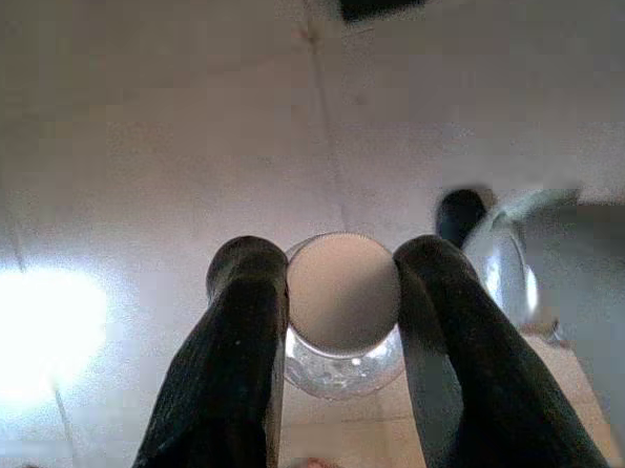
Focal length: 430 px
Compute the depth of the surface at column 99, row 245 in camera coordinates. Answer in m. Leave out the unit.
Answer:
0.677
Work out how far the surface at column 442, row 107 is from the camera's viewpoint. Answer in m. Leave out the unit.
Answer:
0.576
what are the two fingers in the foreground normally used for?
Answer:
gripping and picking things up
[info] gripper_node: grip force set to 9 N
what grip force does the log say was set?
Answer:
9 N
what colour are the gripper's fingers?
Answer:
black
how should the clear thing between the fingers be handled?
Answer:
grip it gently and keep it steady, since it could be breakable.
